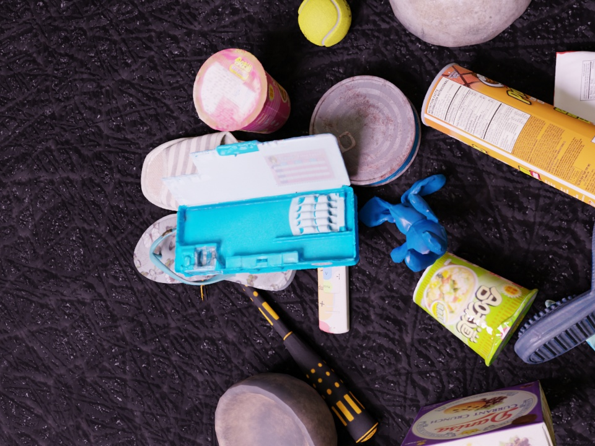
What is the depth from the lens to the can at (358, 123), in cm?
69.5
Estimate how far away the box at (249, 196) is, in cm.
68.1
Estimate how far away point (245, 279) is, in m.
0.72
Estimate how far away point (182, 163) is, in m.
0.73
